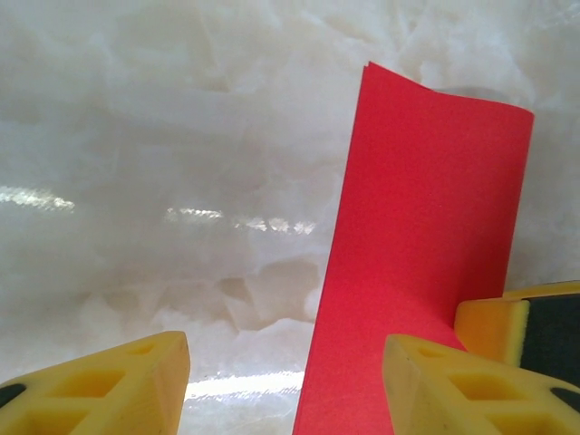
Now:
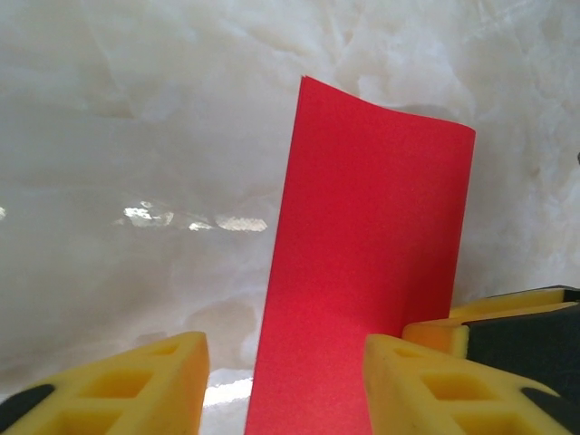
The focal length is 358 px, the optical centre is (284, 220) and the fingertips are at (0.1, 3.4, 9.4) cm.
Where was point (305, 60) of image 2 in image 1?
[373, 46]
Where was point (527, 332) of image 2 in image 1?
out of view
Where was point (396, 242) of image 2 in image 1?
[450, 221]
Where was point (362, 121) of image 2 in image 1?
[422, 106]
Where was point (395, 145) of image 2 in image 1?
[453, 129]
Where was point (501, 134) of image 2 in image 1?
[562, 123]
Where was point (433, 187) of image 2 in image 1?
[489, 170]
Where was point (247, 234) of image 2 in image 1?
[316, 199]
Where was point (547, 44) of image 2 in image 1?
out of view
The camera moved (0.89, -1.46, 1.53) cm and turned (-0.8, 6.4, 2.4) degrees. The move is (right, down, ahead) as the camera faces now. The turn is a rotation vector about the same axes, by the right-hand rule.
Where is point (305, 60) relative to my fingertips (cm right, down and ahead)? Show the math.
In image 1: (373, 46)
Lens distortion: small
With the camera's turn undone = (373, 46) rotated by (0.8, -6.4, -2.4) degrees = (325, 41)
Shift in x = 325 - 305 = 20 px
Pixels from centre = 325 - 284 = 41 px
Depth = (focal length * move right - pixels from centre * move ahead) / shift = (358 * 0.89 - 41 * 1.53) / 20 = (318.62 - 62.73) / 20 = 255.89 / 20 = 12.8 cm
Right of the camera = (x - centre x) * depth / focal length = (305 - 284) * 12.8 / 358 = 0.8 cm
Down from the camera = (y - centre y) * depth / focal length = (60 - 220) * 12.8 / 358 = -5.7 cm
From the fingertips = (right, down, depth) - fingertips = (0.8, -5.7, 12.8) - (0.1, 3.4, 9.4) = (0.7, -9.1, 3.4) cm
Would the fingertips close on that exact spot? no
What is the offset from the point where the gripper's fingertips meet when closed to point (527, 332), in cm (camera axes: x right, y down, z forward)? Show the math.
In image 1: out of view, so can't triangulate
Depth: about 9.6 cm
Right of the camera = (x - centre x) * depth / focal length = (527 - 284) * 9.6 / 358 = 6.5 cm
Down from the camera = (y - centre y) * depth / focal length = (332 - 220) * 9.6 / 358 = 3.0 cm
From the fingertips = (right, down, depth) - fingertips = (6.5, 3.0, 9.6) - (0.1, 3.4, 9.4) = (6.4, -0.4, 0.2) cm
Would the fingertips close on that exact spot? no
